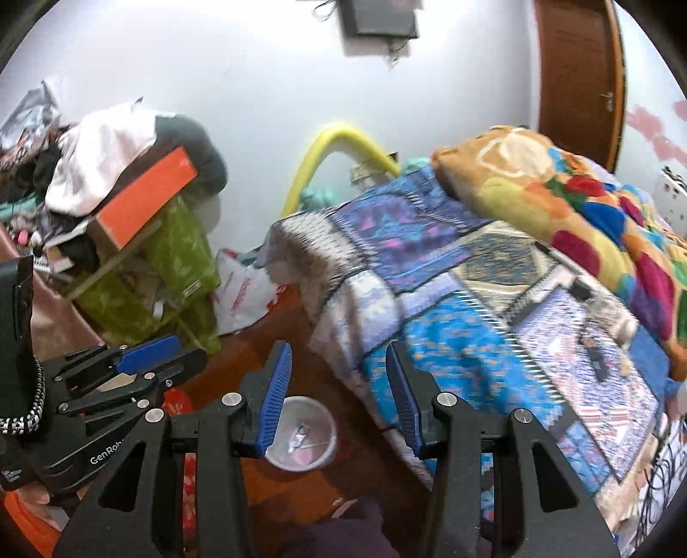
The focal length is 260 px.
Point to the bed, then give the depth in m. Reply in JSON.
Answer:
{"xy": [493, 309], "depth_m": 0.351}

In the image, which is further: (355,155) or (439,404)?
(355,155)

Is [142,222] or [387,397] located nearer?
[387,397]

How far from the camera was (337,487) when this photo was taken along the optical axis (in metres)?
0.567

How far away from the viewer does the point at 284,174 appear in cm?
109.3

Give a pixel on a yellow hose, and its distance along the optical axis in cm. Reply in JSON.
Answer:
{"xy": [326, 146], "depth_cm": 105.8}

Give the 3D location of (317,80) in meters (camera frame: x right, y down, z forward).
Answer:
(-0.076, -0.872, 0.887)

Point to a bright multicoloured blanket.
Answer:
(571, 189)

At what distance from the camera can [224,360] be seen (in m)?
0.913

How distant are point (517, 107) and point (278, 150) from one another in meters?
2.261

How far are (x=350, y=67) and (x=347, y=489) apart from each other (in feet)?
5.183

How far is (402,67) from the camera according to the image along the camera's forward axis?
3.278ft

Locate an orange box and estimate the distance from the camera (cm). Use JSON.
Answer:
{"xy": [146, 197], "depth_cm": 43.3}

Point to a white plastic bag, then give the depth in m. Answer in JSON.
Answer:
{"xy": [244, 287], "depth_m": 0.937}

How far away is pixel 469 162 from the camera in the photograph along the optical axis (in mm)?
622

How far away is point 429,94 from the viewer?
46.14 inches

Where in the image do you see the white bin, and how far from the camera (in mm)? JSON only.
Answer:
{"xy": [300, 433], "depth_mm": 671}

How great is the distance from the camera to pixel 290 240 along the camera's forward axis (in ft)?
1.741

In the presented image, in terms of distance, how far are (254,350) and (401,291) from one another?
2.314 ft

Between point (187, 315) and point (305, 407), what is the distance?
0.509m

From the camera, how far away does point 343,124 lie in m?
1.075

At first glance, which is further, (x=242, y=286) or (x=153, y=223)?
(x=242, y=286)

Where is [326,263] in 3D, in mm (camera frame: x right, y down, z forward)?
(-15, -34, 437)
